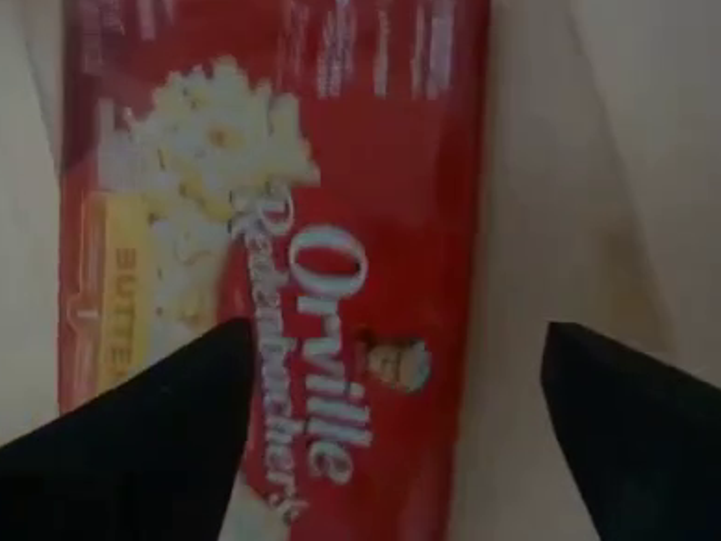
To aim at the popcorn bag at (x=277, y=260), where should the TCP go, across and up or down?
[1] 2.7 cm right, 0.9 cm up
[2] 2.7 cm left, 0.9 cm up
2

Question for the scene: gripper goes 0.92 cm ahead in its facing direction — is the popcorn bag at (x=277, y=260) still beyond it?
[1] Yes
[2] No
1

